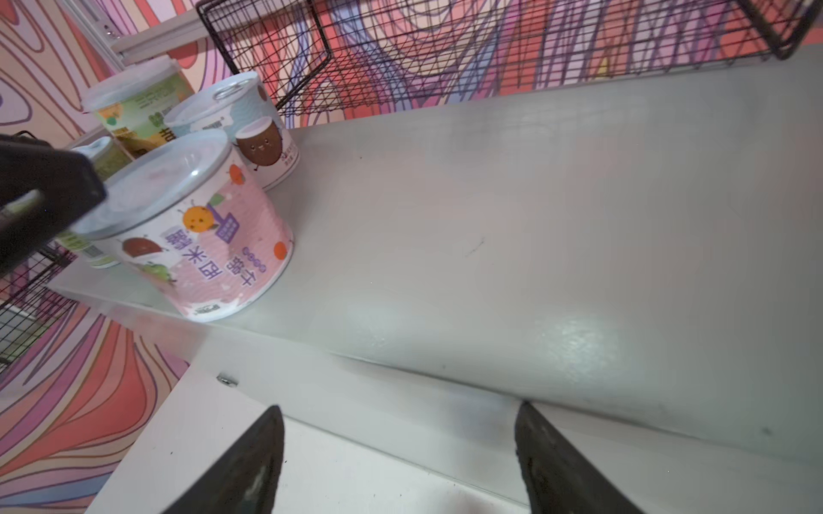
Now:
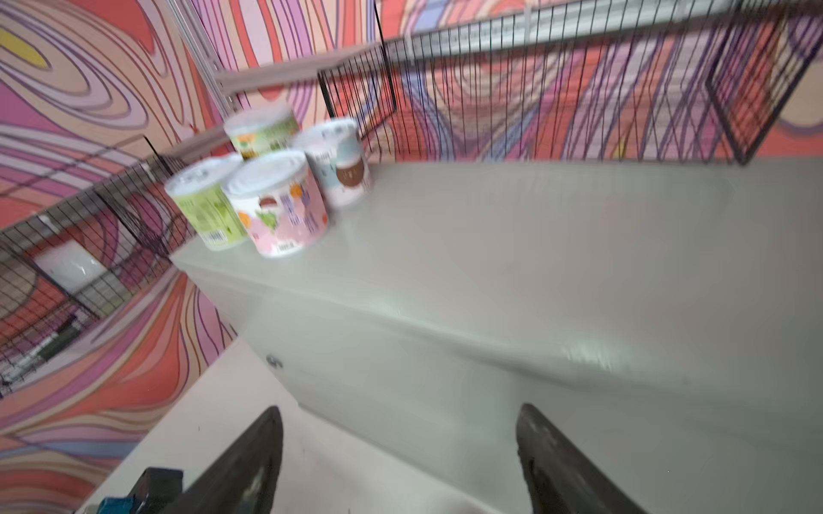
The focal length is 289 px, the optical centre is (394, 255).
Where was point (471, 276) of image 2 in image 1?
[421, 270]
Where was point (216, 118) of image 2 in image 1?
hidden
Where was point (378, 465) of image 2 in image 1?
[367, 464]
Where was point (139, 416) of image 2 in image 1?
[106, 449]
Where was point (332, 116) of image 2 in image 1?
[234, 70]
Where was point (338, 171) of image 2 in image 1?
[242, 144]
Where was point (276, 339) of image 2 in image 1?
[213, 362]
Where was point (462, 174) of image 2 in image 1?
[411, 126]
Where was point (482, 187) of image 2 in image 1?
[436, 139]
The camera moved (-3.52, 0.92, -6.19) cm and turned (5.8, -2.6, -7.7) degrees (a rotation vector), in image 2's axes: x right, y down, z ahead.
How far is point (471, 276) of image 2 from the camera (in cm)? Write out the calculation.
Same point in image 1: (421, 270)
Lens distortion: small
With the camera's turn undone = (421, 270) rotated by (-5.8, 2.6, 7.7) degrees = (430, 304)
Disparity in x = 430 − 471 = -41 px
Pixels from centre = 430 − 394 = 36 px
Depth = (focal length × move right − pixels from centre × move ahead) / disparity = (289 × (-3.52) − 36 × (-6.19)) / (-41) = (-1017.28 − (-222.84)) / (-41) = -794.44 / (-41) = 19.4 cm
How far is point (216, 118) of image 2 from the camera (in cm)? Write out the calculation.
Same point in image 1: hidden, so can't triangulate
Depth by eye ≈ 64.9 cm
